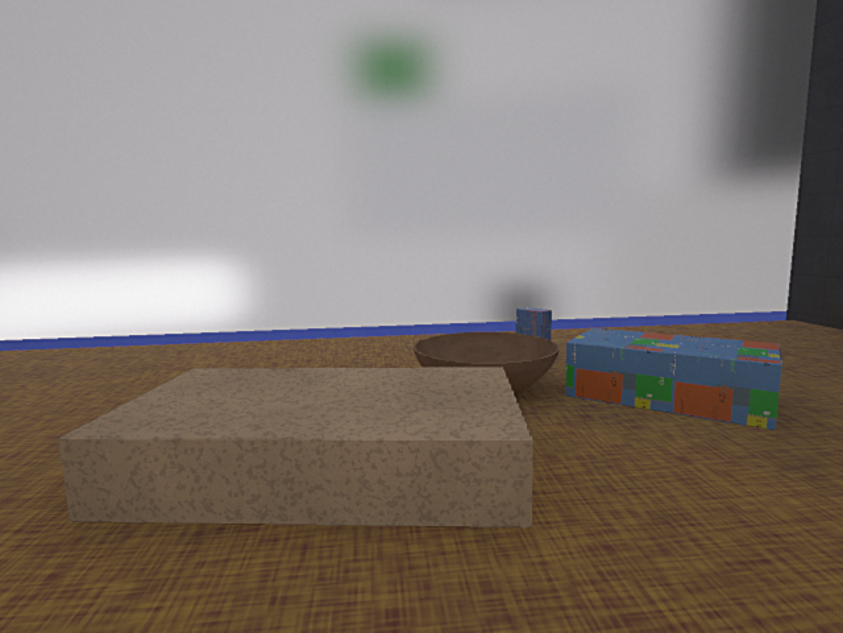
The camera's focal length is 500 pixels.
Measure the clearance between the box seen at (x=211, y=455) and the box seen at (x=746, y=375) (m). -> Approximately 0.09 meters.
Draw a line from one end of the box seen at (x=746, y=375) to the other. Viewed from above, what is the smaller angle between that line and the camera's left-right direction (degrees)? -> Approximately 35°.
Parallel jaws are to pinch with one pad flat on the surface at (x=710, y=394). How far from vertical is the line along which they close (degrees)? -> Approximately 90°.
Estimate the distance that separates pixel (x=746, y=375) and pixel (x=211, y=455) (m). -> Approximately 0.36 meters.
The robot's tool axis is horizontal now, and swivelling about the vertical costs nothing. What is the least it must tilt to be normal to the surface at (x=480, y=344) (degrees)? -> Approximately 30°.
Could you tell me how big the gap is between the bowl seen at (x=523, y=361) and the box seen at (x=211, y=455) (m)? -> Approximately 0.03 meters.
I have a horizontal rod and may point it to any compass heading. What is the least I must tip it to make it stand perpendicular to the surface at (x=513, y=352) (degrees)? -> Approximately 37°.
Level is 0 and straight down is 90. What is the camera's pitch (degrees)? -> Approximately 9°.
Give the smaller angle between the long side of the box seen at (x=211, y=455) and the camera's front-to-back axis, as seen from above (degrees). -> Approximately 87°.
